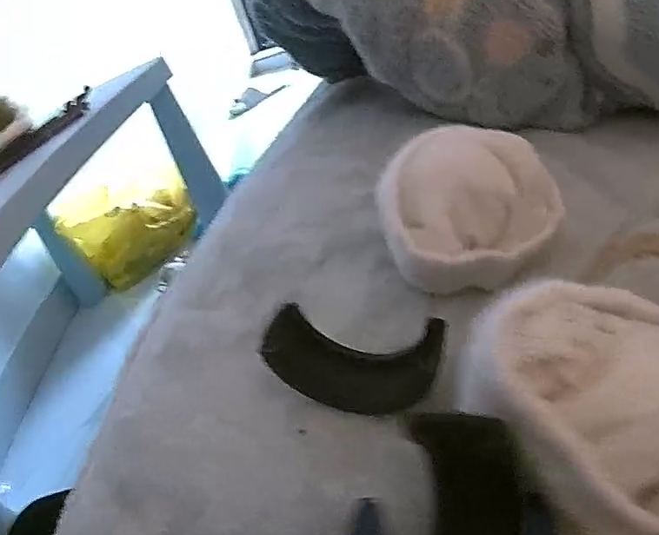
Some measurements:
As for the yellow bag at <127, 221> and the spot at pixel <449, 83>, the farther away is the yellow bag at <127, 221>.
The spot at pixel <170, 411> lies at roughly 179 mm from the camera.
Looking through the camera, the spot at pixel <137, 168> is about 1313 mm away.
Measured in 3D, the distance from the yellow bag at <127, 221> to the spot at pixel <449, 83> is 1050 mm.
